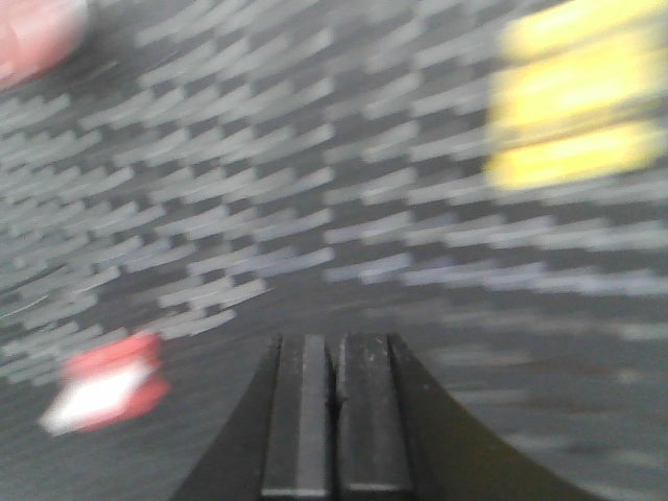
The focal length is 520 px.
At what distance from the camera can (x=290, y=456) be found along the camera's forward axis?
0.074m

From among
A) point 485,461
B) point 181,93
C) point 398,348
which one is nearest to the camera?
point 485,461

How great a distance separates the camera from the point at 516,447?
20.5 centimetres

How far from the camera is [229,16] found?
0.204m

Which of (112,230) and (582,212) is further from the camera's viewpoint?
(112,230)

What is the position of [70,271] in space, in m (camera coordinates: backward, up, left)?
(-0.258, -0.018, 0.131)

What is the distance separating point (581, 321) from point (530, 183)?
5.3 cm

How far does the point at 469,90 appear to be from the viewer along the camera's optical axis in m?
0.185

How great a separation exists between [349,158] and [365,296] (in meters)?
0.056

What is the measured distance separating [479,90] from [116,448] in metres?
0.247

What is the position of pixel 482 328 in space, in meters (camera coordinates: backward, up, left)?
(-0.197, -0.035, -0.056)

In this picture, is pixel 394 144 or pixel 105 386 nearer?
pixel 394 144

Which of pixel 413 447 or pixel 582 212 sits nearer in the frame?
pixel 413 447

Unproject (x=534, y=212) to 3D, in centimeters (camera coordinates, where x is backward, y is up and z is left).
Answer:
(-18.6, 0.8, -7.2)

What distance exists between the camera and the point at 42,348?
0.896ft

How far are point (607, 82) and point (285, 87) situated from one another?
0.372 ft

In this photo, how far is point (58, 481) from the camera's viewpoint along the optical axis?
0.953 feet

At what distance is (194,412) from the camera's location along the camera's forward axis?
0.822 feet

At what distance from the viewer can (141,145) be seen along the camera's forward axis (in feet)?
0.754

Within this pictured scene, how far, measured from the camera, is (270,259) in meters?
0.218

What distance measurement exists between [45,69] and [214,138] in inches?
3.20

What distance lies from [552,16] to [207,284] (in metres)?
0.171

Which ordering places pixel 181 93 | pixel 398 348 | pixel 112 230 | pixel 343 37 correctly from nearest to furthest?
pixel 398 348
pixel 343 37
pixel 181 93
pixel 112 230
